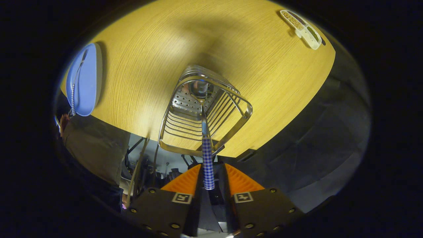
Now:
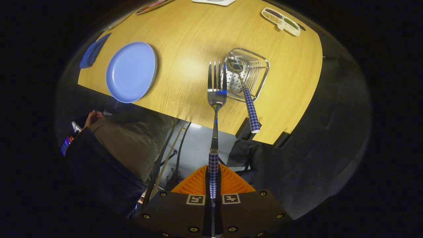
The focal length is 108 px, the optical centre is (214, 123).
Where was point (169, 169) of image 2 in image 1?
[136, 155]
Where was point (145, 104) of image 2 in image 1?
[97, 115]
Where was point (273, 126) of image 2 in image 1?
[239, 145]
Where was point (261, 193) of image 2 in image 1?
on the gripper
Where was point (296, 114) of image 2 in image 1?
[268, 135]
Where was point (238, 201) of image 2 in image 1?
on the gripper
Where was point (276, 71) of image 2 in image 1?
[262, 90]
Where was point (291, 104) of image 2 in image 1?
[267, 126]
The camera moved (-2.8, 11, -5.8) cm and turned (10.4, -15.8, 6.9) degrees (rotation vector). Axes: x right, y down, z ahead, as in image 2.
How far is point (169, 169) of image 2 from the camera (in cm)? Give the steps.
Match in image 1: (136, 155)
Lens distortion: too large to triangulate
Depth by eye ≈ 157.3 cm
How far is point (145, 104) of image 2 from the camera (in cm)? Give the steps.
Match in image 1: (97, 115)
Lens distortion: too large to triangulate
Depth by eye ≈ 27.9 cm
